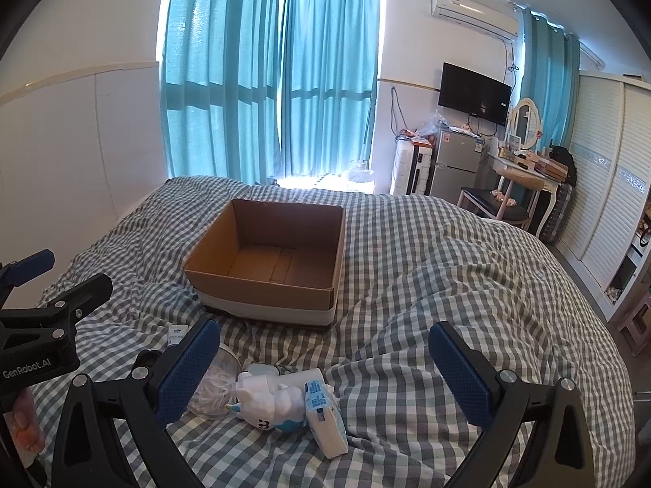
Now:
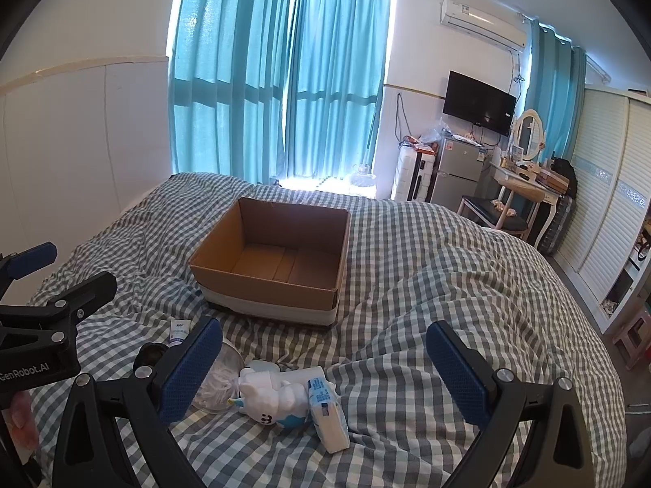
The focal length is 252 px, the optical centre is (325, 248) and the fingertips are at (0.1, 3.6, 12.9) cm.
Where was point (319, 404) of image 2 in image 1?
[314, 409]
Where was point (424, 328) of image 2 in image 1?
[424, 325]
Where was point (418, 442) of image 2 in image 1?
[419, 445]
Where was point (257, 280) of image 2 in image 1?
[252, 282]
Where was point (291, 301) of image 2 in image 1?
[287, 302]
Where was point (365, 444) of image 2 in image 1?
[365, 448]
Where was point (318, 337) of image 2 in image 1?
[318, 338]
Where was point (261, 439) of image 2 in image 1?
[259, 445]
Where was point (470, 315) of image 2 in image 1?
[472, 310]
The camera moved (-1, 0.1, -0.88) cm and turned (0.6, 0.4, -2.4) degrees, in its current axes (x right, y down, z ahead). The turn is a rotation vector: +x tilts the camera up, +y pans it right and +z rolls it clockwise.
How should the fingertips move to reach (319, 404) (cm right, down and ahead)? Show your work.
Same point in image 1: (314, 409)
Lens distortion: too large to triangulate
Estimated depth ≈ 17.1 cm
Right of the camera ≈ -0.5 cm
Down from the camera ≈ 12.4 cm
From the fingertips = (right, down, depth) − fingertips = (-0.5, 12.4, 17.1) − (0.1, 3.6, 12.9) = (-0.6, 8.8, 4.2) cm
Would closing now pinch that exact spot? no
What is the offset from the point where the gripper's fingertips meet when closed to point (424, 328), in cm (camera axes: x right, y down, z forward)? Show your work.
Same point in image 1: (424, 325)
Lens distortion: small
Without the rotation = (424, 325) rotated by (-0.6, -0.4, 2.4) degrees = (419, 332)
Parallax in x = 419 − 424 = -5 px, too small to triangulate
Estimated depth ≈ 29.6 cm
Right of the camera ≈ 12.7 cm
Down from the camera ≈ 10.4 cm
From the fingertips = (right, down, depth) − fingertips = (12.7, 10.4, 29.6) − (0.1, 3.6, 12.9) = (12.6, 6.8, 16.7) cm
Would closing now pinch that exact spot? no
